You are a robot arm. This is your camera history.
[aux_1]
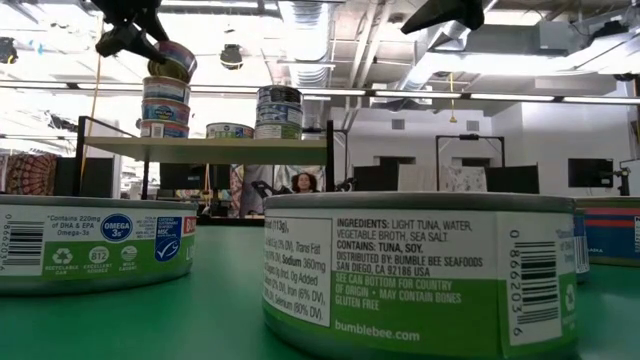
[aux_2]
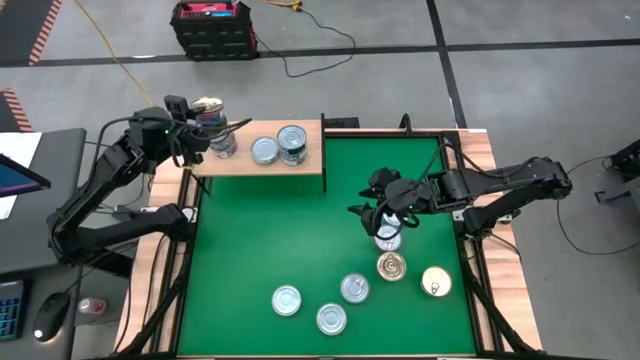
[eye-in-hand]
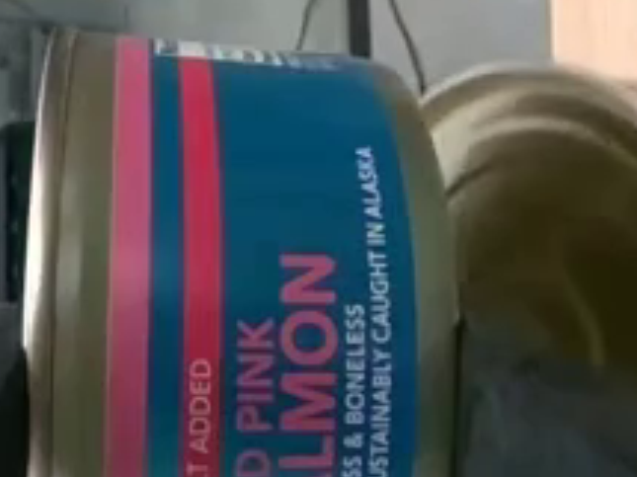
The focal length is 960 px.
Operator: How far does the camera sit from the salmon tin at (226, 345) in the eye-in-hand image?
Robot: Depth: 9.2 cm.
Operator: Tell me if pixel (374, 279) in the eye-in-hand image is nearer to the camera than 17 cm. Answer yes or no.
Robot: Yes
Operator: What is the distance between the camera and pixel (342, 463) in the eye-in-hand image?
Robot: I'd say 9.6 cm.
